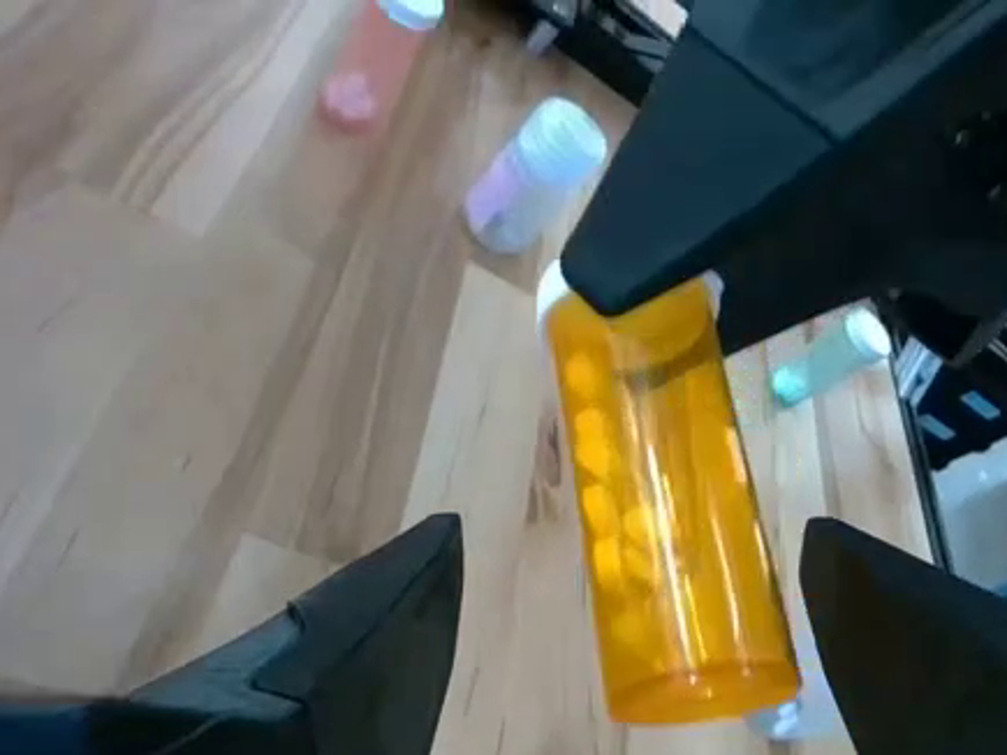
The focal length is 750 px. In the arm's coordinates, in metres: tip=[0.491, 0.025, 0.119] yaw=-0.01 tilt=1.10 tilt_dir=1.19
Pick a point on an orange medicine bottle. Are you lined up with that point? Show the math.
Orange medicine bottle: pixel (684, 582)
Where the gripper would land, going straight down: (335, 734)
Gap right in the image ≈ -0.012 m, after correcting for the viewing angle (in raw pixels, the point is right of the landing spot)
Gap up in the image ≈ -0.015 m, after correcting for the viewing angle (in raw pixels, the point is above the landing spot)
Image right, in the arm's axes = (cos(yaw), sin(yaw)) = (cos(-0.01), sin(-0.01)) = (1.000, -0.010)
Image up, in the arm's axes = (-sin(yaw), cos(yaw)) = (0.010, 1.000)
Move = gap right · image right + gap up · image up = -0.012 · (1.000, -0.010) + (-0.015) · (0.010, 1.000) = (-0.012, -0.015) m
New position = tip + move = (0.491, 0.025) + (-0.012, -0.015) = (0.479, 0.010) m
Distance to move = √((-0.012)² + (-0.015)²) = 0.019 m
Lined up (within 0.02 m)? 0.019 < 0.02, so yes
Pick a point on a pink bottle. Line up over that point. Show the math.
Pink bottle: pixel (376, 59)
Where the gripper would land, going straight down: (335, 734)
Gap right in the image ≈ -0.043 m, after correcting for the viewing angle (in raw pixels, the point is right of the landing spot)
Gap up in the image ≈ 0.227 m
Image right, in the arm's axes = (cos(yaw), sin(yaw)) = (cos(-0.01), sin(-0.01)) = (1.000, -0.010)
Image up, in the arm's axes = (-sin(yaw), cos(yaw)) = (0.010, 1.000)
Move = gap right · image right + gap up · image up = -0.043 · (1.000, -0.010) + 0.227 · (0.010, 1.000) = (-0.041, 0.227) m
New position = tip + move = (0.491, 0.025) + (-0.041, 0.227) = (0.450, 0.252) m
Distance to move = √((-0.041)² + 0.227²) = 0.231 m
Already lined up (within 0.02 m)? 0.231 ≥ 0.02, so no
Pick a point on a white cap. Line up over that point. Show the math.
White cap: pixel (561, 140)
Where the gripper would land, going straight down: (335, 734)
Gap right in the image ≈ 0.025 m
Gap up in the image ≈ 0.205 m
Image right, in the arm's axes = (cos(yaw), sin(yaw)) = (cos(-0.01), sin(-0.01)) = (1.000, -0.010)
Image up, in the arm's axes = (-sin(yaw), cos(yaw)) = (0.010, 1.000)
Move = gap right · image right + gap up · image up = 0.025 · (1.000, -0.010) + 0.205 · (0.010, 1.000) = (0.027, 0.205) m
New position = tip + move = (0.491, 0.025) + (0.027, 0.205) = (0.518, 0.230) m
Distance to move = √(0.027² + 0.205²) = 0.207 m
Already lined up (within 0.02 m)? 0.207 ≥ 0.02, so no
